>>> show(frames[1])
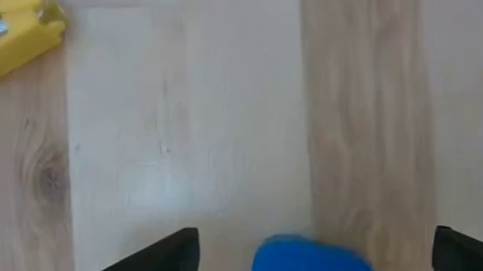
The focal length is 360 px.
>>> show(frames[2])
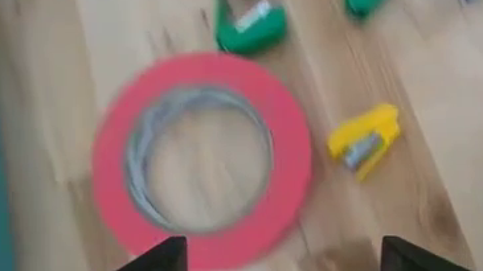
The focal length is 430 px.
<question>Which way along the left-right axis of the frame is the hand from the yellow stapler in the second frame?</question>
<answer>left</answer>
